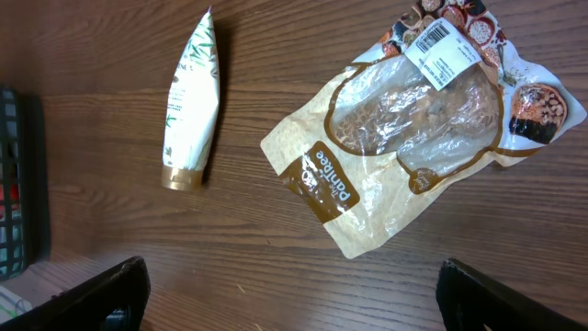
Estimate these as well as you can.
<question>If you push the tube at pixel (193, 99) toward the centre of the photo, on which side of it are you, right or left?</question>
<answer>Left.</answer>
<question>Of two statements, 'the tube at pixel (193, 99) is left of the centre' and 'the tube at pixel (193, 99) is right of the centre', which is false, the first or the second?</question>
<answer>The second.</answer>
